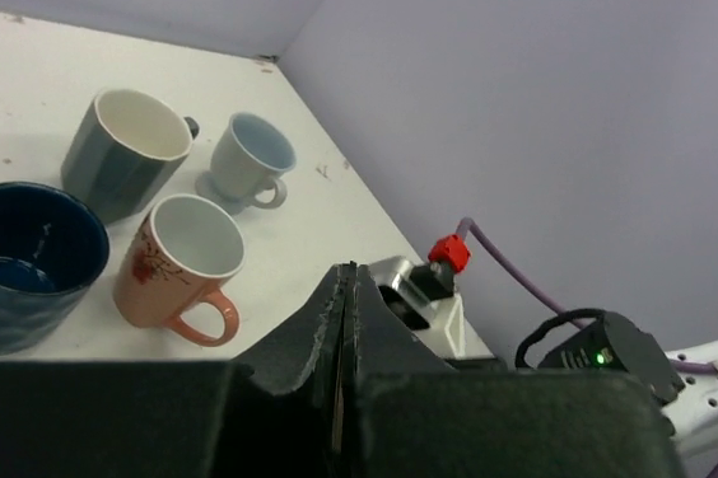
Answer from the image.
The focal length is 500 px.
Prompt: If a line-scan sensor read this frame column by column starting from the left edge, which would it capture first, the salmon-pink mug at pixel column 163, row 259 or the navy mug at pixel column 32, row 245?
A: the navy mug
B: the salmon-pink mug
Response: A

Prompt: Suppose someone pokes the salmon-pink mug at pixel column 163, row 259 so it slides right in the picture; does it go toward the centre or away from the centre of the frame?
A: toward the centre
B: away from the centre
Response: A

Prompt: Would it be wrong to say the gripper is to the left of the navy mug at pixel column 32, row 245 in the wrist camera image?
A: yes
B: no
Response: A

